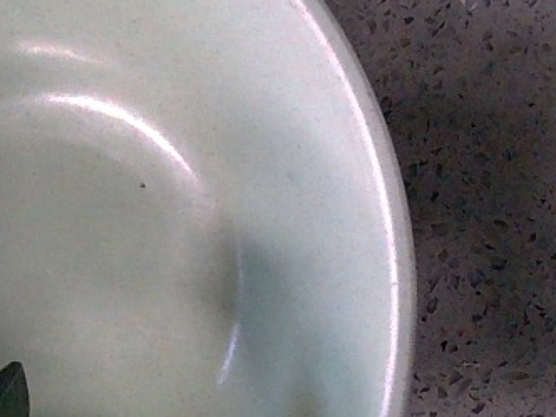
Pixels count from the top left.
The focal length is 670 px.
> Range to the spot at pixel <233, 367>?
Close to 13.1 centimetres.
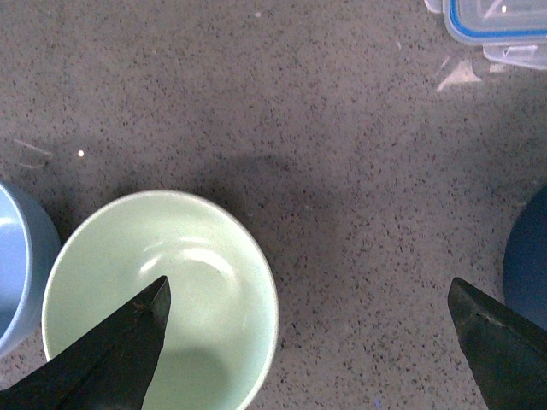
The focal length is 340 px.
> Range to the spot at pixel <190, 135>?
Close to 25.2 centimetres.
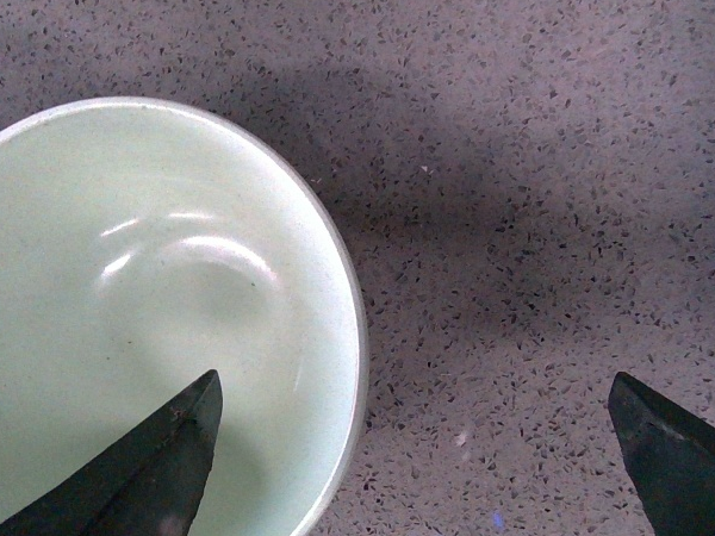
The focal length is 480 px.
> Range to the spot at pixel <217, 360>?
Close to 17.4 centimetres.
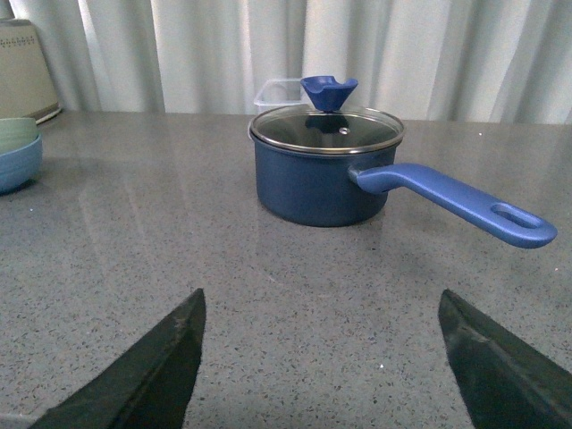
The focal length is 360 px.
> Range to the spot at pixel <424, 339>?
Close to 25.6 centimetres.
